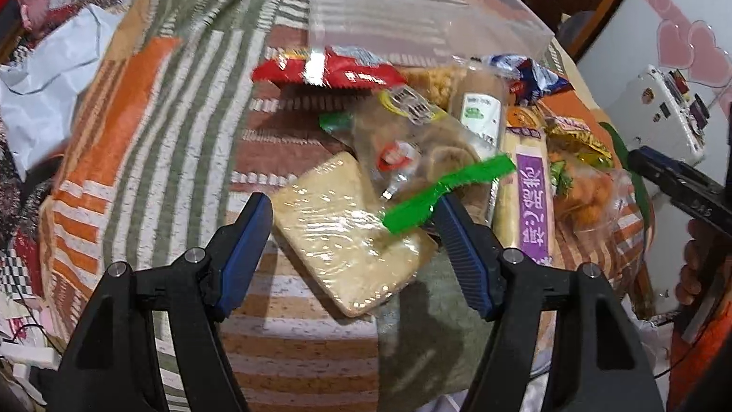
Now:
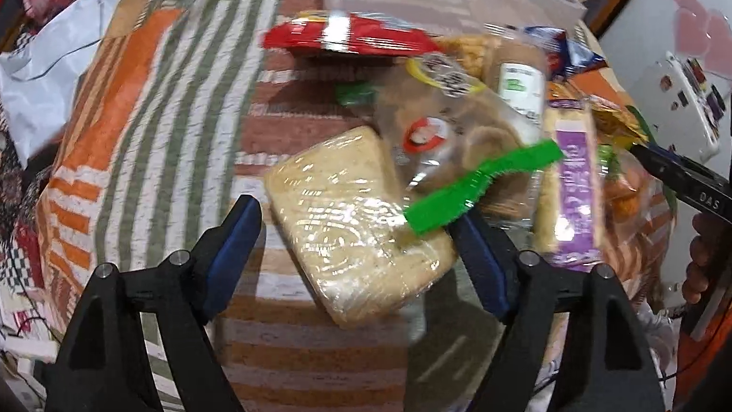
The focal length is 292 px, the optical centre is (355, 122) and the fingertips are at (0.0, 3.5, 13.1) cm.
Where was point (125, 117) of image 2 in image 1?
[128, 138]
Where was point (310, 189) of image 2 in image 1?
[308, 209]
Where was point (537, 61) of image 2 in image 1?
[498, 91]
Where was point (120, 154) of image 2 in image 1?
[125, 171]
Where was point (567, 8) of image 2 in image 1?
[538, 34]
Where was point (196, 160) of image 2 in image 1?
[196, 178]
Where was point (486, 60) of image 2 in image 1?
[452, 90]
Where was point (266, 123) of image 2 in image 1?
[257, 147]
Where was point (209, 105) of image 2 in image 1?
[206, 130]
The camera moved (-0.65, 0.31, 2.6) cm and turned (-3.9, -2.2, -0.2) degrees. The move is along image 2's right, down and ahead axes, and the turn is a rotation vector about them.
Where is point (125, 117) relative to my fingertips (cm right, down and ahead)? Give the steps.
Same point in image 1: (128, 138)
Lens distortion: noticeable, but triangulation still works here
Without the rotation = (128, 138) rotated by (3.9, 2.2, 0.2) degrees = (146, 117)
Disparity in x = 146 - 125 = 21 px
Pixels from centre = 146 - 355 = -209 px
Depth = (focal length × move right - pixels from centre × move ahead) / disparity = (292 × (-0.65) - (-209) × 2.6) / 21 = (-189.8 - (-543.4)) / 21 = 353.6 / 21 = 16.8 cm
Right of the camera ≈ -17.2 cm
Down from the camera ≈ -0.3 cm
Offset = (right, down, depth) - fingertips = (-17.2, -0.3, 16.8) - (0.0, 3.5, 13.1) = (-17.2, -3.8, 3.7) cm
Between the fingers? no
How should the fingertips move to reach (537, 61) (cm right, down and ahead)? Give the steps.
Same point in image 1: (498, 91)
Lens distortion: too large to triangulate
Depth by eye ≈ 15.0 cm
Right of the camera ≈ 11.1 cm
Down from the camera ≈ -3.7 cm
Offset = (right, down, depth) - fingertips = (11.1, -3.7, 15.0) - (0.0, 3.5, 13.1) = (11.1, -7.2, 1.9) cm
Between the fingers? no
